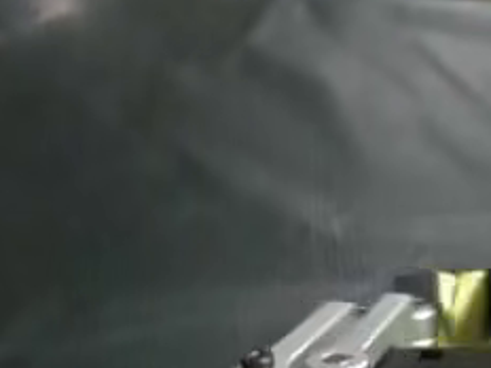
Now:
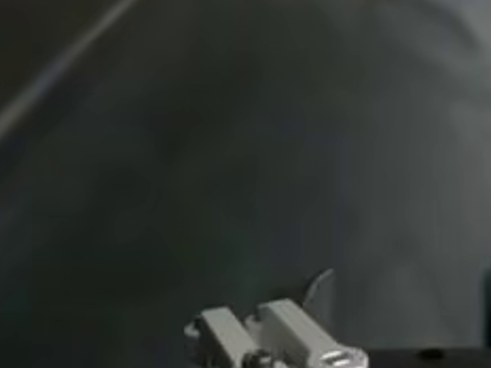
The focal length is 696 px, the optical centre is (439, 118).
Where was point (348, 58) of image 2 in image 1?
[120, 156]
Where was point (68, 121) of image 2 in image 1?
out of view
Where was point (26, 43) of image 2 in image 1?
out of view
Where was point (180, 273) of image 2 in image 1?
out of view
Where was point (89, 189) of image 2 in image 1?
out of view
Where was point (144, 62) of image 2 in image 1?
out of view
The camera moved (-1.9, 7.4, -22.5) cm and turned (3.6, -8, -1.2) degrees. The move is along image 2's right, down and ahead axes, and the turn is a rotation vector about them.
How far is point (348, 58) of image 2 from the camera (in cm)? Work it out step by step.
In image 1: (120, 156)
Lens distortion: small
With the camera's turn undone = (120, 156) rotated by (-3.6, 8, 1.2) degrees = (229, 192)
Shift in y = 192 − 58 = 134 px
Pixels from centre = 192 − 118 = 74 px
Depth = (focal length × move down − pixels from centre × move ahead) ÷ shift = (696 × 7.4 − 74 × (-22.5)) ÷ 134 = (5150.4 − (-1665)) ÷ 134 = 6815.4 ÷ 134 = 50.9 cm
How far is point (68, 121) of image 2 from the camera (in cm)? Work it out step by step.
In image 1: out of view, so can't triangulate
Estimated depth ≈ 40.7 cm
